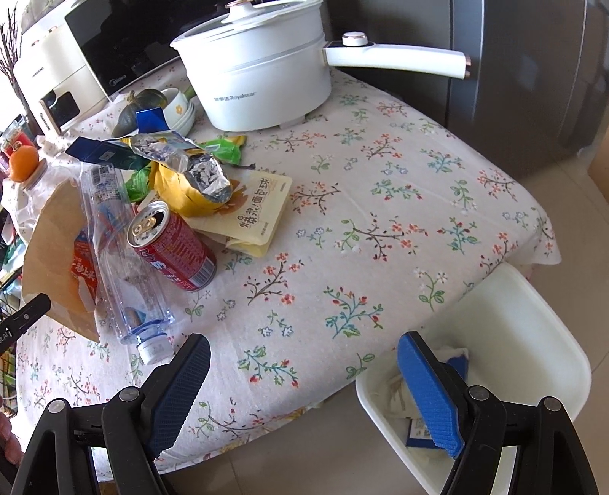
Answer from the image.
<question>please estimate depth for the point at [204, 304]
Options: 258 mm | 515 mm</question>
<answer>258 mm</answer>
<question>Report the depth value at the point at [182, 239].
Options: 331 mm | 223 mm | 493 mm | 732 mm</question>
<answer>223 mm</answer>
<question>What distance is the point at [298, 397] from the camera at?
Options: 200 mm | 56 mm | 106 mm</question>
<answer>200 mm</answer>
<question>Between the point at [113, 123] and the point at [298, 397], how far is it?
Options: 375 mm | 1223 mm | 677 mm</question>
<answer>677 mm</answer>
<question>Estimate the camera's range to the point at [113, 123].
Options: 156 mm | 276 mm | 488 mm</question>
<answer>488 mm</answer>
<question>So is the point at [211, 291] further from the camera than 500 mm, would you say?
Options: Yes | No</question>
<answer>No</answer>
